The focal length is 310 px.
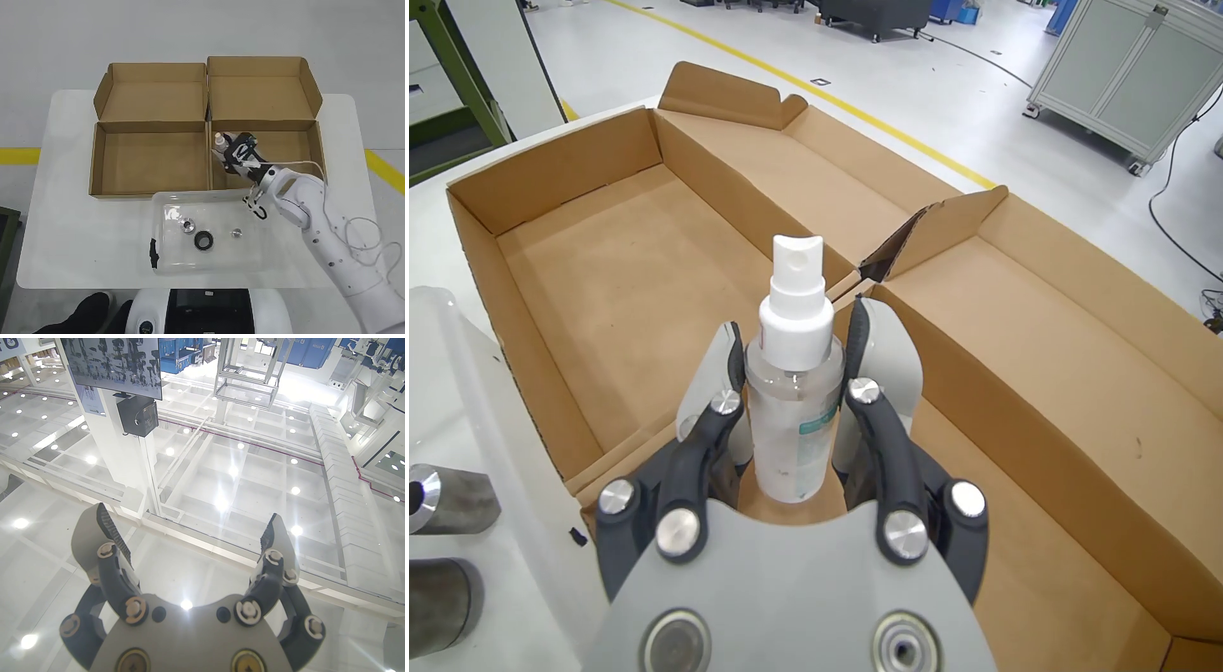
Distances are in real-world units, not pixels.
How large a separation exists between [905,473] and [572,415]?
0.736ft

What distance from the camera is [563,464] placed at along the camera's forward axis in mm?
150

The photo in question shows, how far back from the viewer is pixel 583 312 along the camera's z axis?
0.261 metres

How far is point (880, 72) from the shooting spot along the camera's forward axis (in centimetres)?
210.9

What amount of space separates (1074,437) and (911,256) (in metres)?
0.150

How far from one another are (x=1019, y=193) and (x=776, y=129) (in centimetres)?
150.9

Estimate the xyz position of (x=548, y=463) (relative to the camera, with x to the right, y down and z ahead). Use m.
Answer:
(-0.122, 0.065, 0.139)

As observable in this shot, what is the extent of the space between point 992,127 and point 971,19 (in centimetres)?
263.6

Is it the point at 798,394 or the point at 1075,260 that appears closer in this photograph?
the point at 798,394

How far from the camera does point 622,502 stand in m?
0.066

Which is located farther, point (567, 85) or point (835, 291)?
point (567, 85)

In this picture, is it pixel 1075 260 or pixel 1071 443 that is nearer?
pixel 1071 443

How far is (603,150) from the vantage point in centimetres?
32.0

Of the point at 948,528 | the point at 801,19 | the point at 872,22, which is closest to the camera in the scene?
the point at 948,528

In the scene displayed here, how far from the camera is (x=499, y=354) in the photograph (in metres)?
0.173

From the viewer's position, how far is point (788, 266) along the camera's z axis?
0.301ft

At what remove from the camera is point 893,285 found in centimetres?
21.0

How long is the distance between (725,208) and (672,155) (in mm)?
103

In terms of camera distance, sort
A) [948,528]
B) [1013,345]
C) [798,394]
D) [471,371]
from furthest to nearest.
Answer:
1. [1013,345]
2. [471,371]
3. [798,394]
4. [948,528]

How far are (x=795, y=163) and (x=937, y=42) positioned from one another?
3583 millimetres

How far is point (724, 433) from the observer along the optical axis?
8.2cm

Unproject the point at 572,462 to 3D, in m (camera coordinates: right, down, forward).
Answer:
(-0.126, 0.074, 0.160)

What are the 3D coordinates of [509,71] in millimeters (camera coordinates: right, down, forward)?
(-1312, -1134, 1204)
